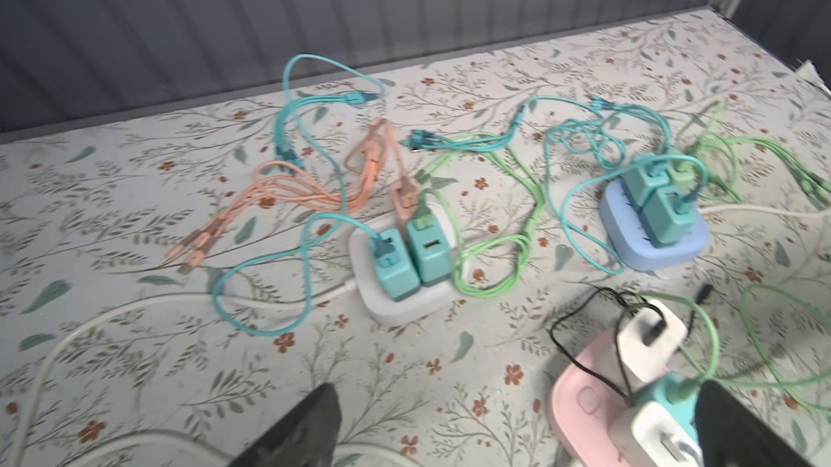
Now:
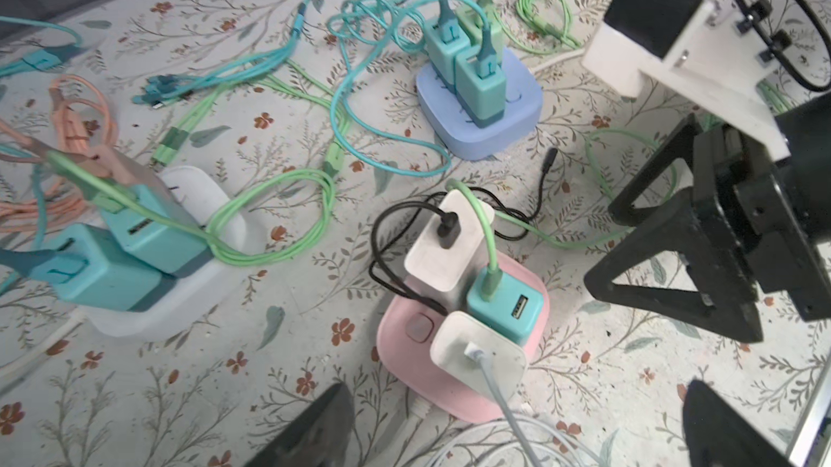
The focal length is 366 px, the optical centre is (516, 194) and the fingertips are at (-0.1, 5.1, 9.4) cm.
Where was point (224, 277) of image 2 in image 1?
[446, 296]
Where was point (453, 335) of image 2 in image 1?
[654, 421]
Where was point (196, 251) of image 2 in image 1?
[445, 272]
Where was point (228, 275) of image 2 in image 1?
[448, 295]
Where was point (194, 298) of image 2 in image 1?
[425, 304]
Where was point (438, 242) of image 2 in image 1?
[641, 338]
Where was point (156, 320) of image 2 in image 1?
[401, 311]
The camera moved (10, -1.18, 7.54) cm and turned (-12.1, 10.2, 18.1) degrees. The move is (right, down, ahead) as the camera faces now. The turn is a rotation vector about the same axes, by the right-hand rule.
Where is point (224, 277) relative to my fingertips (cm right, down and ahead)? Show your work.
Same point in image 1: (446, 296)
Lens distortion: small
Corrected for the turn = (446, 296) rotated by (12.1, -10.2, -18.1) degrees = (405, 247)
Shift in x = 405 - 224 = 181 px
Pixels from centre = 405 - 516 = -111 px
Depth = (focal length × move right - pixels from centre × move ahead) / shift = (366 × 10 - (-111) × 7.54) / 181 = (3660 - (-836.94)) / 181 = 4496.94 / 181 = 24.8 cm
Right of the camera ≈ -19.9 cm
Down from the camera ≈ 5.3 cm
From the fingertips = (right, down, depth) - fingertips = (-19.9, 5.3, 24.8) - (-0.1, 5.1, 9.4) = (-19.8, 0.2, 15.4) cm
Would closing now pinch that exact spot? no
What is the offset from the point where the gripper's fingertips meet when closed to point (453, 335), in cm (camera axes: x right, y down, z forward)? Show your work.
Same point in image 1: (654, 421)
Lens distortion: small
Corrected for the turn = (654, 421) rotated by (12.1, -10.2, -18.1) degrees = (619, 281)
Shift in x = 619 - 453 = 166 px
Pixels from centre = 619 - 516 = 103 px
Depth = (focal length × move right - pixels from centre × move ahead) / shift = (366 × 10 - 103 × 7.54) / 166 = (3660 - 776.62) / 166 = 2883.38 / 166 = 17.4 cm
Right of the camera ≈ -3.0 cm
Down from the camera ≈ 6.3 cm
From the fingertips = (right, down, depth) - fingertips = (-3.0, 6.3, 17.4) - (-0.1, 5.1, 9.4) = (-2.9, 1.2, 8.0) cm
Would closing now pinch that exact spot? no
